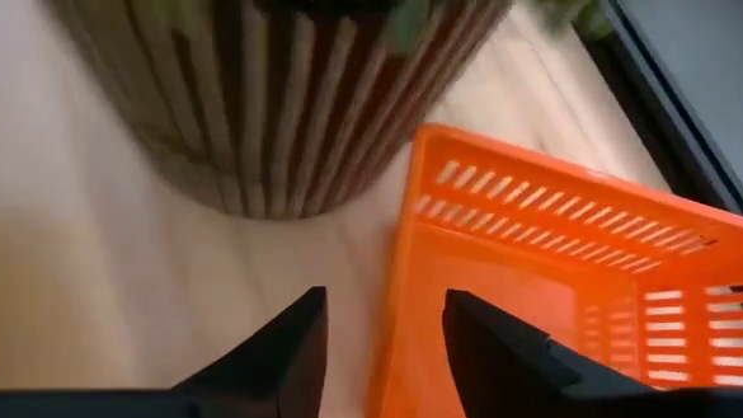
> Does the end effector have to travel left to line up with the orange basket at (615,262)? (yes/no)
No.
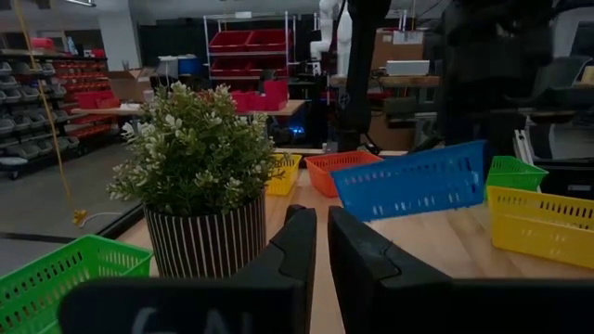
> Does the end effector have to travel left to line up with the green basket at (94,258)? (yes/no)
Yes.
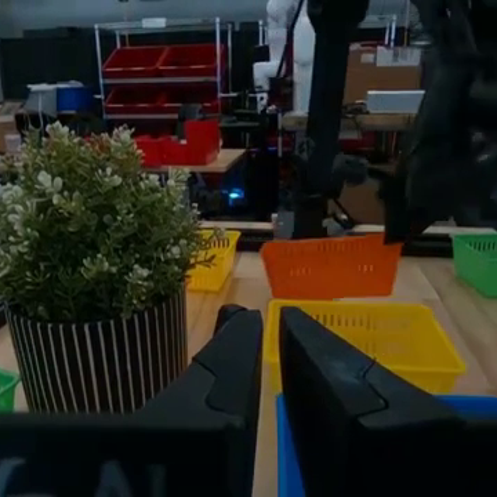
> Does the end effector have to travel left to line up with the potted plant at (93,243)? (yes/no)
Yes.
